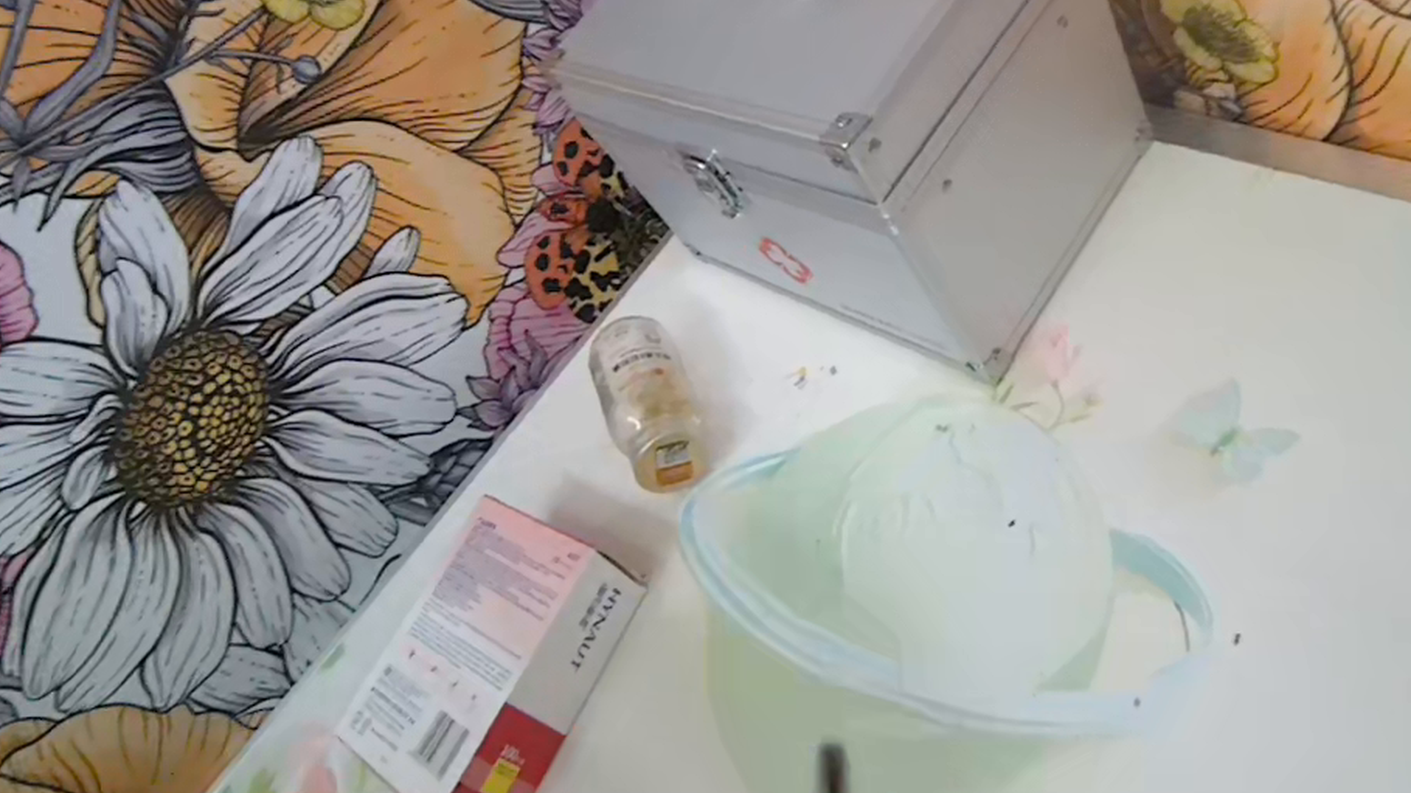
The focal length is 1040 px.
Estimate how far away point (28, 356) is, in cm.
54.8
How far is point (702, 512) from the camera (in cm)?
54.5
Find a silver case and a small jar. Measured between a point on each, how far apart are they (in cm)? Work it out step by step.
Silver case: pixel (922, 204), depth ~ 44.0 cm
Small jar: pixel (634, 365), depth ~ 56.7 cm
Offset across the image ~ 16.2 cm
Depth offset = 56.7 - 44.0 = 12.7 cm
Total distance = sqrt(offset across the image**2 + depth offset**2) = sqrt(16.2**2 + 12.7**2) = 20.6 cm
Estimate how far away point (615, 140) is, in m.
0.576
